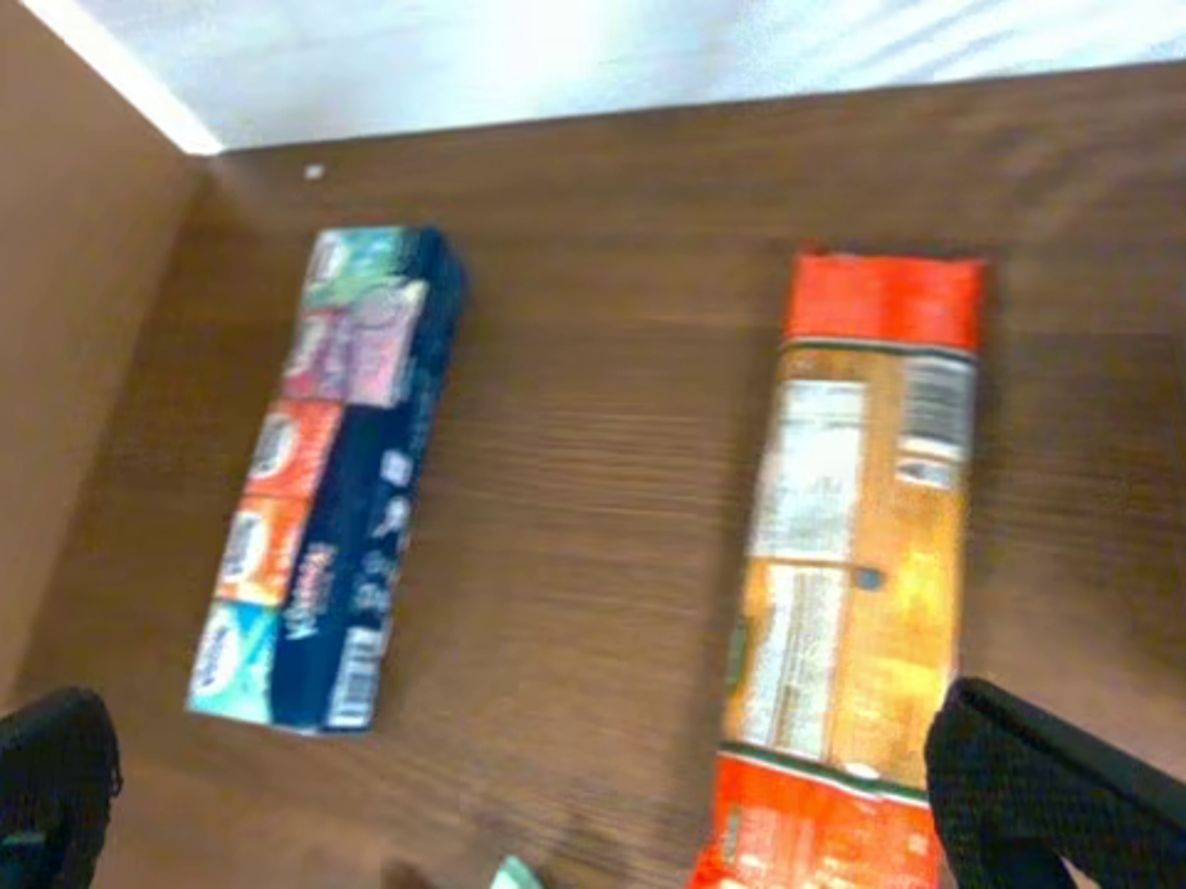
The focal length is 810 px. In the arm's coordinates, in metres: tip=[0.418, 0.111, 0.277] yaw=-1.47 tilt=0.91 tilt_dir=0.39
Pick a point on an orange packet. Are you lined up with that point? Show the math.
Orange packet: at (885, 593)
Going straight down, the gripper lands at: (759, 773)
Gap right in the picture ≈ 0.056 m
Gap up in the picture ≈ 0.066 m
Picture right, in the arm's axes = (cos(yaw), sin(yaw)) = (cos(-1.47), sin(-1.47)) = (0.101, -0.995)
Picture up, in the arm's axes = (-sin(yaw), cos(yaw)) = (0.995, 0.101)
Move = gap right * picture right + gap up * picture up = 0.056 * (0.101, -0.995) + 0.066 * (0.995, 0.101) = (0.071, -0.049) m
Goal = tip + move = (0.418, 0.111) + (0.071, -0.049) = (0.489, 0.062) m
Length of the move = sqrt(0.071^2 + (-0.049)^2) = 0.086 m
Lined up (within 0.02 m)? 0.086 >= 0.02, so no
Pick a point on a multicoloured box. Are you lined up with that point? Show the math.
Multicoloured box: at (334, 482)
Going straight down, the gripper lands at: (759, 773)
Gap right in the picture ≈ -0.185 m
Gap up in the picture ≈ 0.131 m
Picture right, in the arm's axes = (cos(yaw), sin(yaw)) = (cos(-1.47), sin(-1.47)) = (0.101, -0.995)
Picture up, in the arm's axes = (-sin(yaw), cos(yaw)) = (0.995, 0.101)
Move = gap right * picture right + gap up * picture up = -0.185 * (0.101, -0.995) + 0.131 * (0.995, 0.101) = (0.112, 0.197) m
Goal = tip + move = (0.418, 0.111) + (0.112, 0.197) = (0.530, 0.308) m
Length of the move = sqrt(0.112^2 + 0.197^2) = 0.227 m
Lined up (within 0.02 m)? 0.227 >= 0.02, so no
